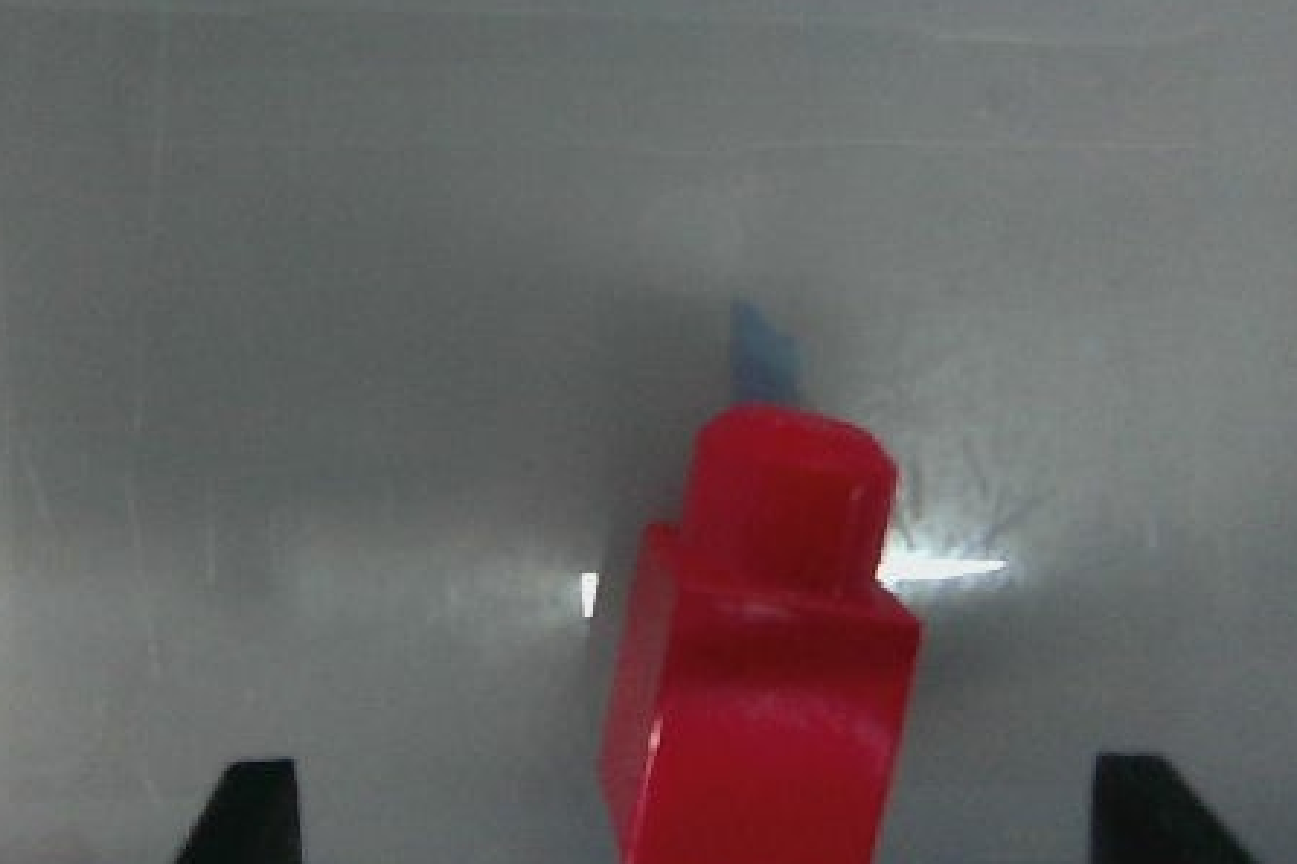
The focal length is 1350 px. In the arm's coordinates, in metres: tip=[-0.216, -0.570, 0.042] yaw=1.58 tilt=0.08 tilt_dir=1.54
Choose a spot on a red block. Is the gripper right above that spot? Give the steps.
Red block: pixel (757, 682)
Going straight down, the gripper lands at: (693, 756)
Gap right in the image: about 0.008 m
Gap up in the image: about 0.009 m
Image right, in the arm's axes = (cos(yaw), sin(yaw)) = (cos(1.58), sin(1.58)) = (-0.009, 1.000)
Image up, in the arm's axes = (-sin(yaw), cos(yaw)) = (-1.000, -0.009)
Move = gap right * image right + gap up * image up = 0.008 * (-0.009, 1.000) + 0.009 * (-1.000, -0.009) = (-0.009, 0.008) m
Target = tip + move = (-0.216, -0.570) + (-0.009, 0.008) = (-0.225, -0.562) m
Length of the move = sqrt((-0.009)^2 + 0.008^2) = 0.012 m
Lined up (within 0.02 m)? 0.012 < 0.02, so yes
